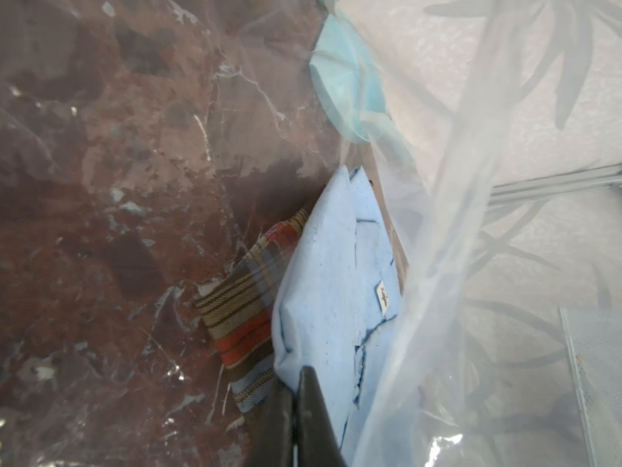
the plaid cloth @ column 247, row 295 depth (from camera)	0.169 m.
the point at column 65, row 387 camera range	0.101 m.
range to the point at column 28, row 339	0.093 m.
